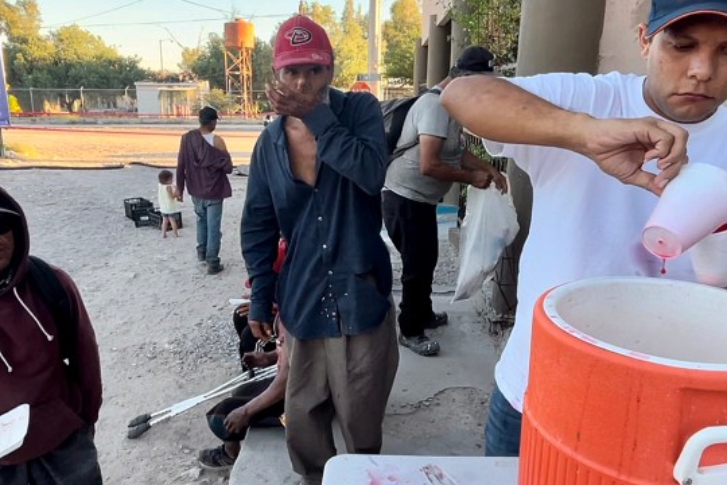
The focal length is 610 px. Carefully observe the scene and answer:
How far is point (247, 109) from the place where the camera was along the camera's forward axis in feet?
130

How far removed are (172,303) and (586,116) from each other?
5.74 m

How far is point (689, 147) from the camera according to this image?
4.17 ft

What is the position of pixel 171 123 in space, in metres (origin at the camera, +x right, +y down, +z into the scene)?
(-10.01, -6.23, 32.99)

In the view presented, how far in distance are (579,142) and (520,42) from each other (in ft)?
8.88

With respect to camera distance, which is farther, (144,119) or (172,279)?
(144,119)

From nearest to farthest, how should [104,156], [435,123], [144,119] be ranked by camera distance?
[435,123]
[104,156]
[144,119]

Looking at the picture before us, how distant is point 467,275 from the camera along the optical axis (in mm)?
3762

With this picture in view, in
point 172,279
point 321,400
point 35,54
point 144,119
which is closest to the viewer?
point 321,400

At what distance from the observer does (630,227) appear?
50.7 inches

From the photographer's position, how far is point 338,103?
240 cm

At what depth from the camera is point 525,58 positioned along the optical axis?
344 cm

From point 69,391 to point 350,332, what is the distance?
3.42ft

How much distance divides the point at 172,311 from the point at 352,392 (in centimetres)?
396

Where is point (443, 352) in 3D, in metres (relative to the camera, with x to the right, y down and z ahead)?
(0.56, 0.76, 4.13)

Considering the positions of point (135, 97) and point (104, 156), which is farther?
point (135, 97)

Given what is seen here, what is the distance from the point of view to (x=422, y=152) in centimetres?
380

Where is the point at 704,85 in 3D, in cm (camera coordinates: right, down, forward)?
(68, -31, 117)

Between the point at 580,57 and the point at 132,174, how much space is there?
1309 centimetres

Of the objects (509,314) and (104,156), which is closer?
(509,314)

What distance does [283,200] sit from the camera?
2386 mm

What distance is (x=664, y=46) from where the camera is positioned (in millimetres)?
1204

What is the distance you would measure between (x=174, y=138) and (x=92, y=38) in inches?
1421
